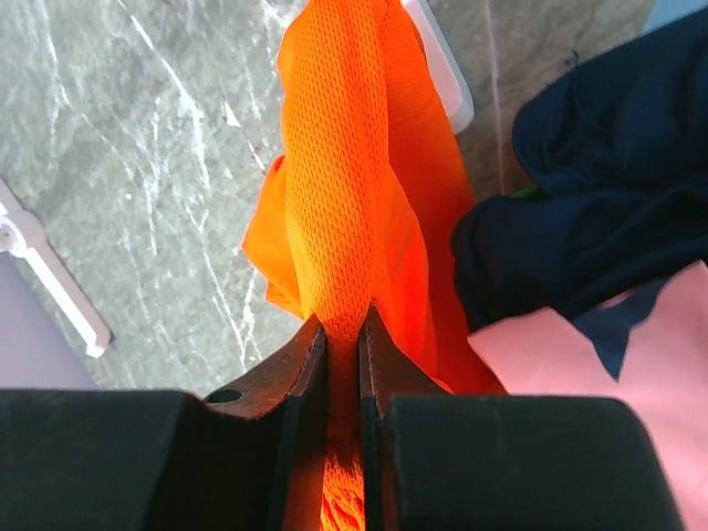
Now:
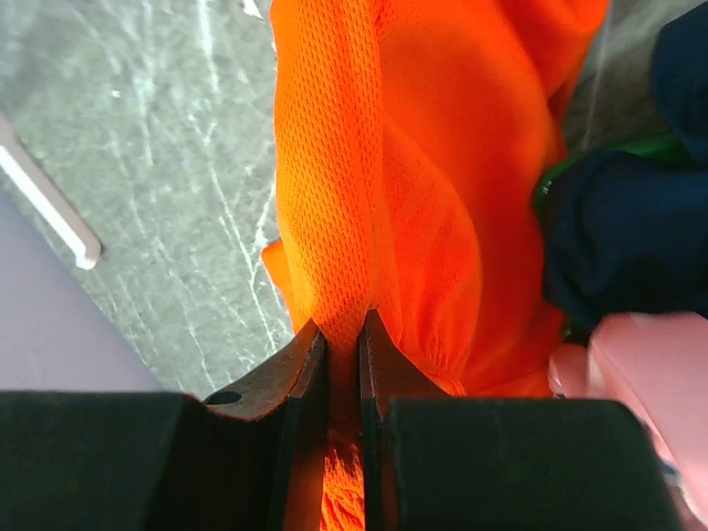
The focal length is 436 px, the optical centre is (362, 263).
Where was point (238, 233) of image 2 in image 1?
[229, 311]
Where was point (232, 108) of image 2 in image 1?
[220, 200]
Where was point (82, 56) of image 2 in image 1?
[104, 169]
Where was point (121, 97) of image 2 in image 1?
[132, 199]
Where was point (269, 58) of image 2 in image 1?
[247, 156]
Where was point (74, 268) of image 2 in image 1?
[86, 358]
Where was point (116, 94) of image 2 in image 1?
[129, 196]
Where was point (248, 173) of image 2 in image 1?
[235, 254]
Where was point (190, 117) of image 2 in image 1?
[187, 210]
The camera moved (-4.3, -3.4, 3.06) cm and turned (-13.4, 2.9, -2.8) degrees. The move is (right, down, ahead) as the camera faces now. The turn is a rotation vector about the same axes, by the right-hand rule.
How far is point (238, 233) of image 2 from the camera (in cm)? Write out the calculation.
In image 1: (229, 311)
Lens distortion: small
Without the rotation = (229, 311) rotated by (13.4, -2.9, 2.8) degrees = (204, 201)
Parallax in x = 204 − 238 = -34 px
Pixels from centre = 204 − 362 = -158 px
Depth = (focal length × move right − pixels from centre × move ahead) ÷ parallax = (436 × (-4.3) − (-158) × 3.06) ÷ (-34) = (-1874.8 − (-483.48)) ÷ (-34) = -1391.32 ÷ (-34) = 40.9 cm
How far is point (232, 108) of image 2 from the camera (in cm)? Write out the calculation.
In image 1: (220, 200)
Lens distortion: small
Without the rotation = (220, 200) rotated by (13.4, -2.9, 2.8) degrees = (191, 80)
Parallax in x = 191 − 232 = -41 px
Pixels from centre = 191 − 362 = -171 px
Depth = (focal length × move right − pixels from centre × move ahead) ÷ parallax = (436 × (-4.3) − (-171) × 3.06) ÷ (-41) = (-1874.8 − (-523.26)) ÷ (-41) = -1351.54 ÷ (-41) = 33.0 cm
